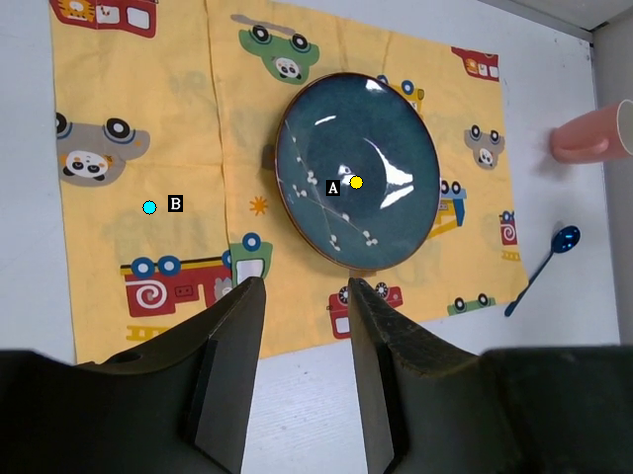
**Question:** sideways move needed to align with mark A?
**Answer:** 1.9 inches to the right

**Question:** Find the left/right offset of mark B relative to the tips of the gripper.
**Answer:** 5.5 inches to the left

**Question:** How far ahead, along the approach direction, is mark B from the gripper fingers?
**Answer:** approximately 6.0 inches

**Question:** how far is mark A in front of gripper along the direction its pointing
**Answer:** approximately 9.5 inches

